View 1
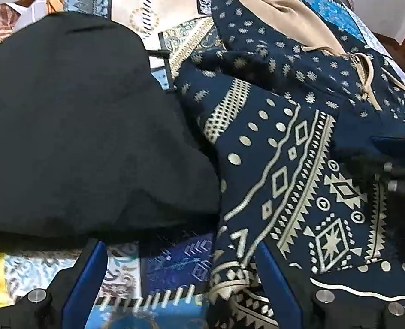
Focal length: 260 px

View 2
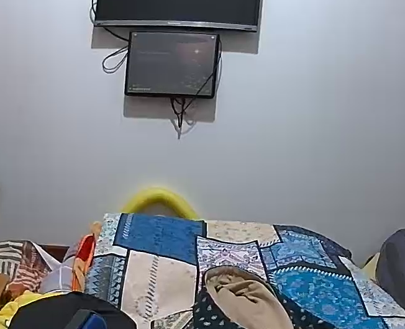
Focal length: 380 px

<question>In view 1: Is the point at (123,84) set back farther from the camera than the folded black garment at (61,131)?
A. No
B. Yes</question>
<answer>B</answer>
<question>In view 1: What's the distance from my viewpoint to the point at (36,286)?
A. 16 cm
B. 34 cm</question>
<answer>A</answer>
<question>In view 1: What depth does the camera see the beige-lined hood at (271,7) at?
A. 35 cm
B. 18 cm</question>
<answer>A</answer>
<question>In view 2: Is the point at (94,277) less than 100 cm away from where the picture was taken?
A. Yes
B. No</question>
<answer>A</answer>
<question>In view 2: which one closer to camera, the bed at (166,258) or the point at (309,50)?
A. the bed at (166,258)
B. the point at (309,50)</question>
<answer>A</answer>
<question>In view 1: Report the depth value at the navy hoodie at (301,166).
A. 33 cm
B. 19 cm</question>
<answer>B</answer>
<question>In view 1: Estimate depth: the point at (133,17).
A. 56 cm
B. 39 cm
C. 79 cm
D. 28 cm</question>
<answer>B</answer>
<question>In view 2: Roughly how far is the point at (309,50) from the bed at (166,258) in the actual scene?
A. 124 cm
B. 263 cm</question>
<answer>A</answer>
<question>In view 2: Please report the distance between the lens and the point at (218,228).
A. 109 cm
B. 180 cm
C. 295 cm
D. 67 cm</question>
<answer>A</answer>
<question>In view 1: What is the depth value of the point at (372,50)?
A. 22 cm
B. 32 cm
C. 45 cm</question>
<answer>B</answer>
